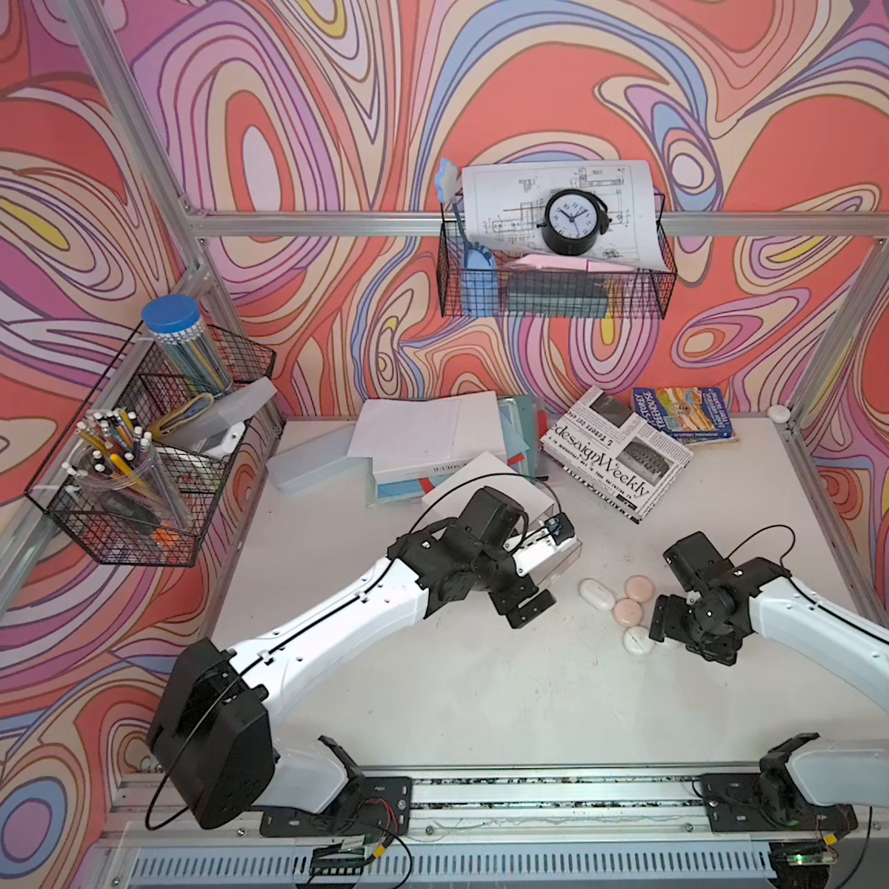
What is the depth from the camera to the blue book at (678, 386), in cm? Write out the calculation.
Physical size ≈ 18.9 cm
Edges: (635, 387), (720, 386)
Size in the image = √((720 - 635)² + (387 - 386)²) = 85 px
Focal length ≈ 540 px
Depth = focal length × physical size / size in the image = 540 × 18.9 / 85 = 120.1 cm
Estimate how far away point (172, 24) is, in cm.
72.1
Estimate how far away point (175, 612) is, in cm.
90.9
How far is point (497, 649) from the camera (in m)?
0.905
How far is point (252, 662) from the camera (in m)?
0.437
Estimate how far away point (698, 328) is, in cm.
111.0
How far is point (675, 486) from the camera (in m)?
1.092
